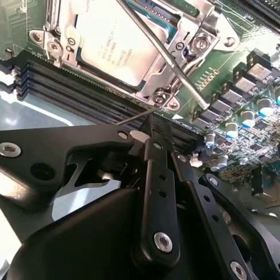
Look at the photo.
Input: Which is closest to the camera between the cpu at pixel column 114, row 45 and pixel column 57, row 98?
Output: The cpu at pixel column 114, row 45.
Input: How far off is pixel column 228, row 147 from the cpu at pixel column 114, row 45 in millimetres?
Output: 119 millimeters.
Input: Need the closer of pixel column 3, row 229 and pixel column 228, row 147 to the camera.
Output: Pixel column 3, row 229.
Input: Tell me how far into the scene pixel column 77, row 204 sits, measured from the camera. [millimetres]
Output: 172 millimeters.
Input: quick check: pixel column 119, row 129 or pixel column 249, row 238 closer to cam?
Output: Pixel column 249, row 238.
Input: What's the camera's distance to pixel column 246, row 33 in millimetres?
Output: 108 millimeters.
Input: How far is pixel column 57, row 98 to pixel column 119, row 129 in millimetres?
Output: 83 millimeters.
